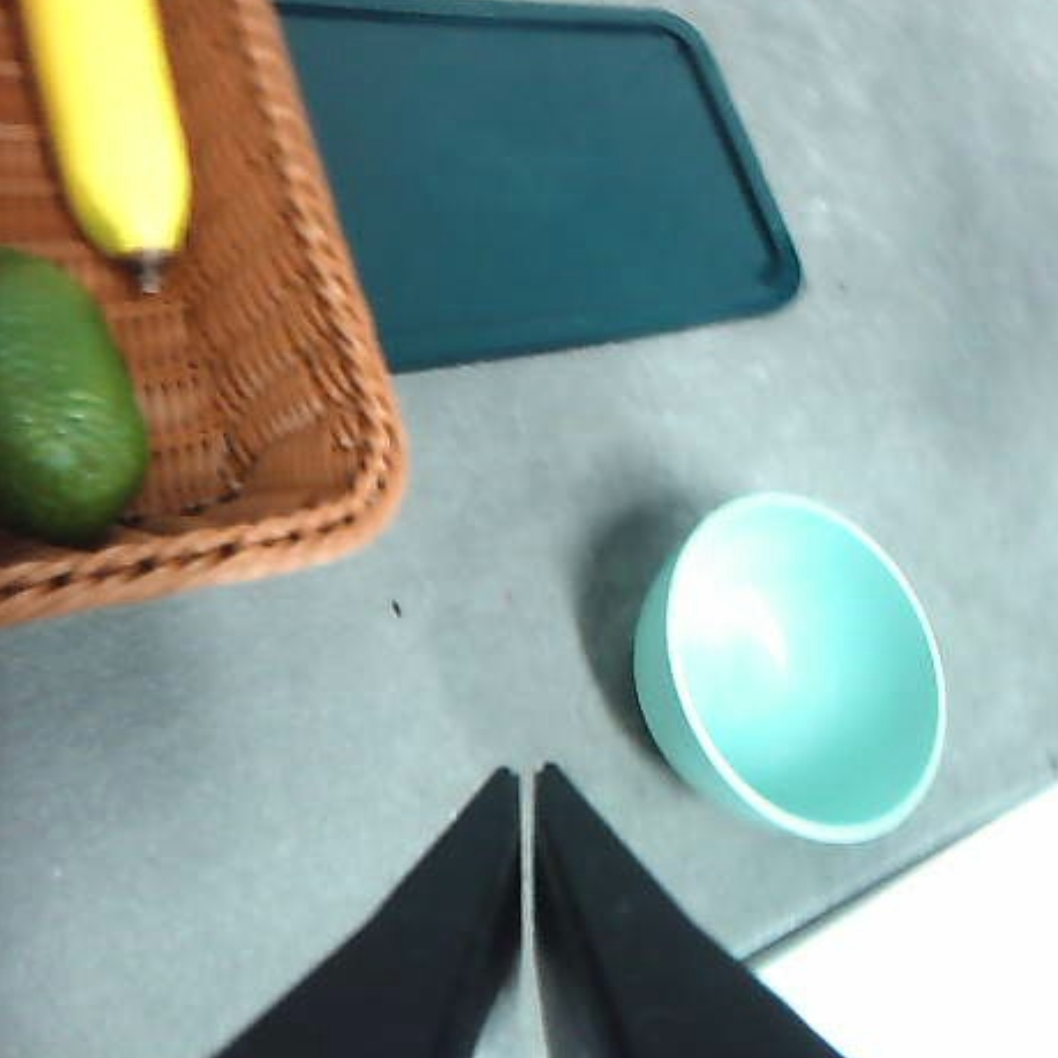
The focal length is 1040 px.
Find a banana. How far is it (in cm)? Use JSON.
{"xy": [100, 58], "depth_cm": 31.5}
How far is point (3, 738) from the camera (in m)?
0.29
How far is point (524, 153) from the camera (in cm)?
45.2
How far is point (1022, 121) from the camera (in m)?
0.67
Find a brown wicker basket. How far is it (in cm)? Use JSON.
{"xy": [259, 360], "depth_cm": 32.5}
